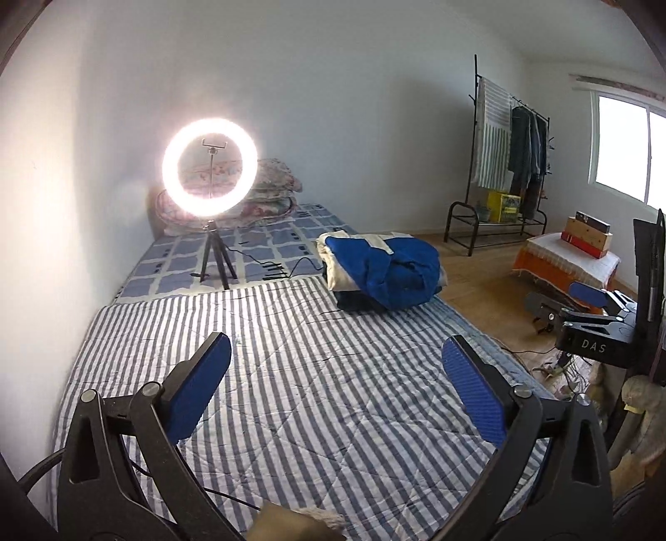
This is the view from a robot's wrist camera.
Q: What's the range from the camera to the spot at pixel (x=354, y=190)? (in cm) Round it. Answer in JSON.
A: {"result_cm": 192}
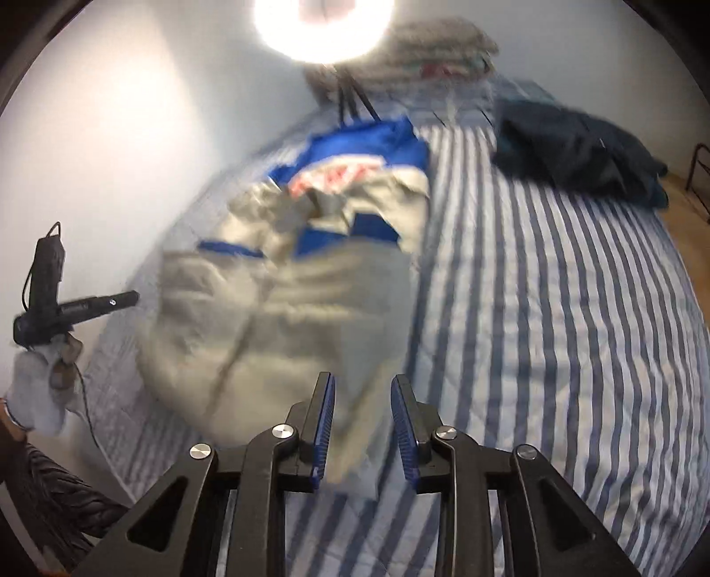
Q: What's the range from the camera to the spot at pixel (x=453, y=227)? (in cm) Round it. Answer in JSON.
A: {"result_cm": 30}
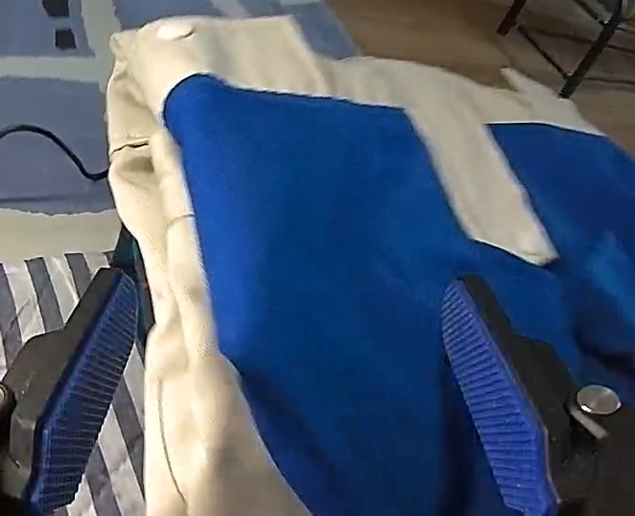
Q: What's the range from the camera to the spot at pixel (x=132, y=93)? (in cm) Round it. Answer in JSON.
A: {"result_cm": 24}
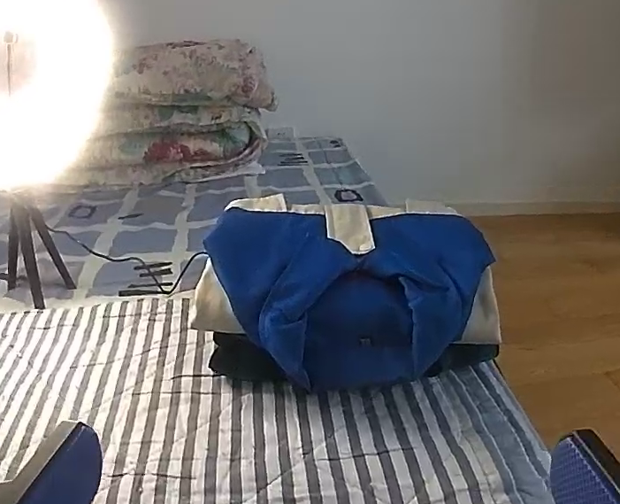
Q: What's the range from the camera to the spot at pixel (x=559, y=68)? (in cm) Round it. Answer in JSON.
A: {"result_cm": 184}
